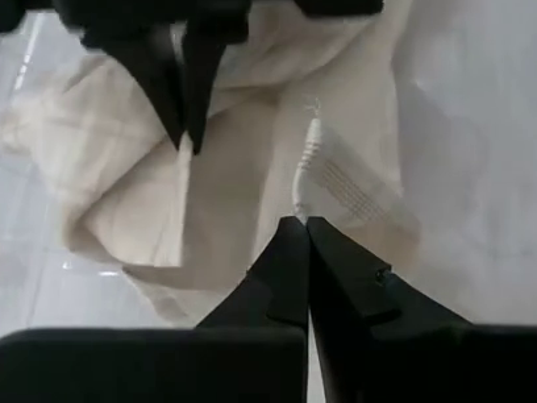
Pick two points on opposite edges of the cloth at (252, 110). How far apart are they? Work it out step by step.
Real size: about 25.2 cm
Edges: (63, 239), (410, 4)
Size in pixels = sqrt((410 - 63)^2 + (239 - 4)^2) = 419 px
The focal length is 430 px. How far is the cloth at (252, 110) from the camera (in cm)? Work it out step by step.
Depth = focal length * real size / size in pixels = 430 * 25.2 / 419 = 25.9 cm
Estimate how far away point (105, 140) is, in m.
0.25
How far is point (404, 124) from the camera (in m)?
0.23
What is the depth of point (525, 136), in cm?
20.1
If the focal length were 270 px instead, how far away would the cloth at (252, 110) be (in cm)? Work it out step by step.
Depth = focal length * real size / size in pixels = 270 * 25.2 / 419 = 16.2 cm
